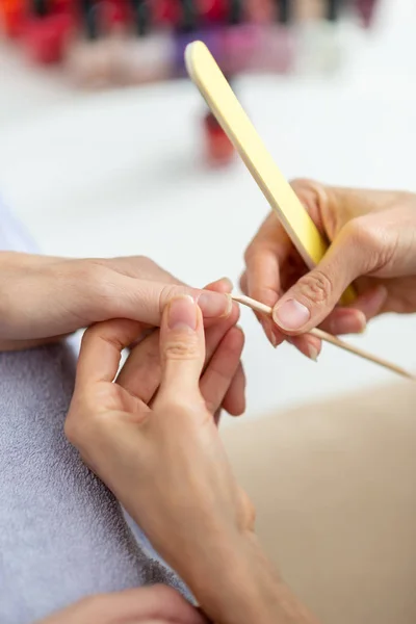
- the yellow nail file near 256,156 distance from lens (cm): 51.2
